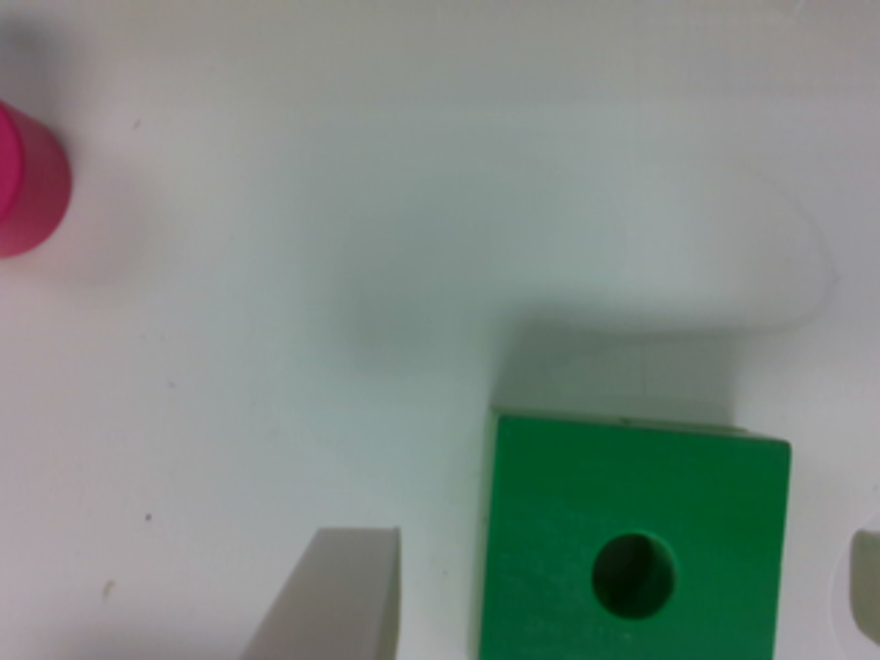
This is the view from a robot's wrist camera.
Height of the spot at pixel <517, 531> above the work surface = 0.030 metres
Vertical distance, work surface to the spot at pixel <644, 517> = 0.030 metres
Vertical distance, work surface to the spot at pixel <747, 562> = 0.030 metres
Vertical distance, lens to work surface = 0.202 metres
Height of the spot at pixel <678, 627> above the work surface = 0.029 metres
